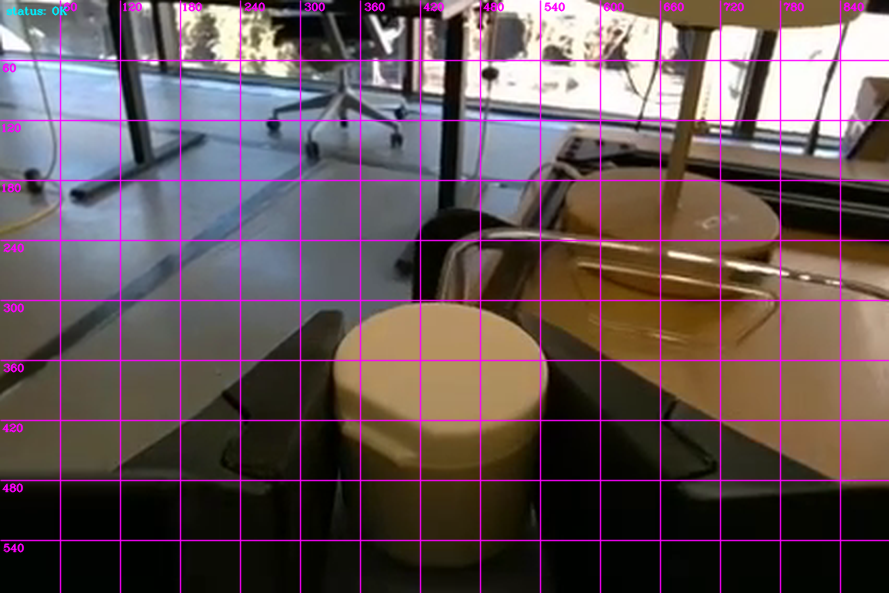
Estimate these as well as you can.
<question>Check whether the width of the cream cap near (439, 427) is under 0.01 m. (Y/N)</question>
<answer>N</answer>
